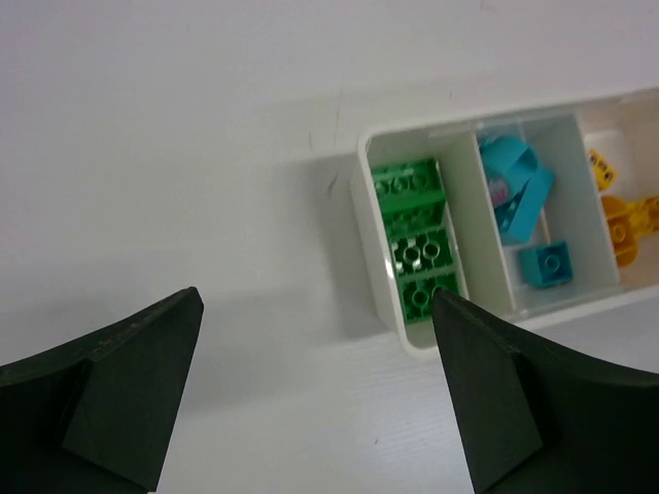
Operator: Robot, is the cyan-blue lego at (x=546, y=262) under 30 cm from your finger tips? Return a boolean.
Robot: true
